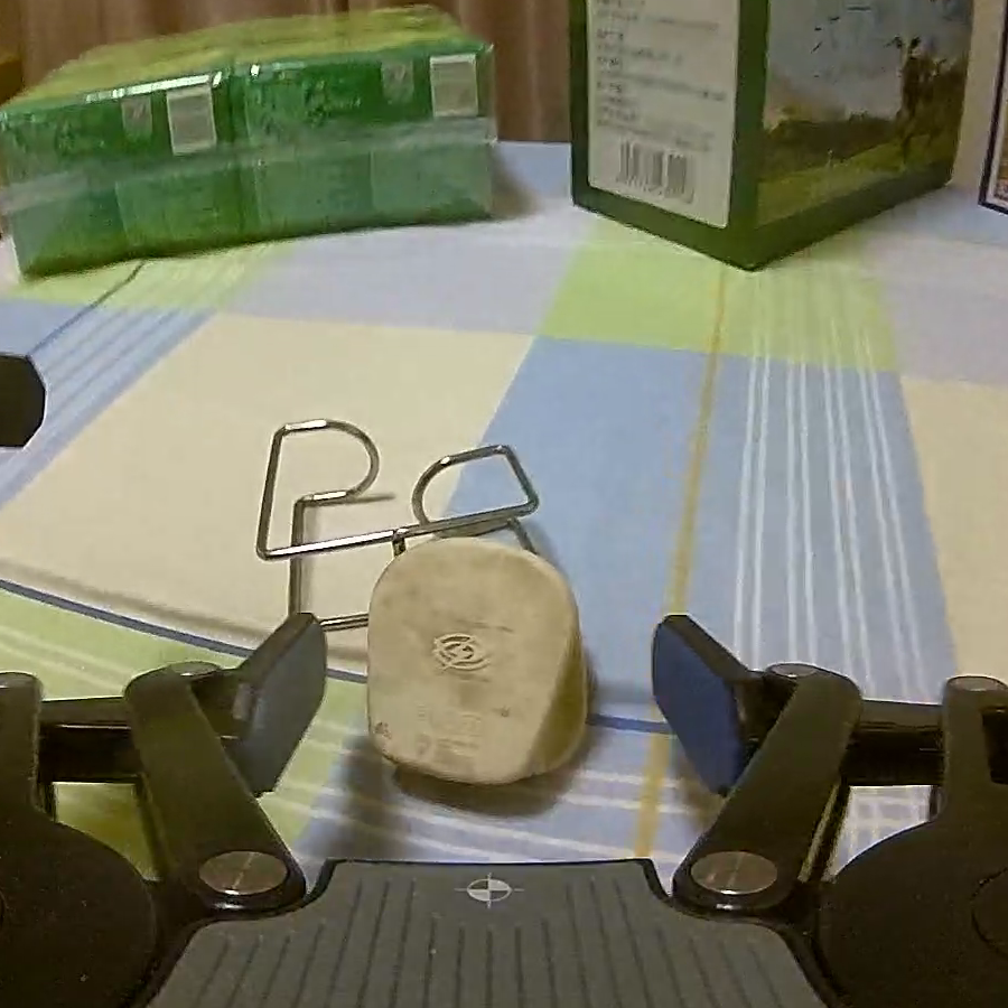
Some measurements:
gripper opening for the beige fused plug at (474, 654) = 4.5 centimetres
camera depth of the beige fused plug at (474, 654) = 16.5 centimetres
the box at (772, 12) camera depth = 31.6 centimetres
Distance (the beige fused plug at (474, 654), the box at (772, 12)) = 30.0 centimetres
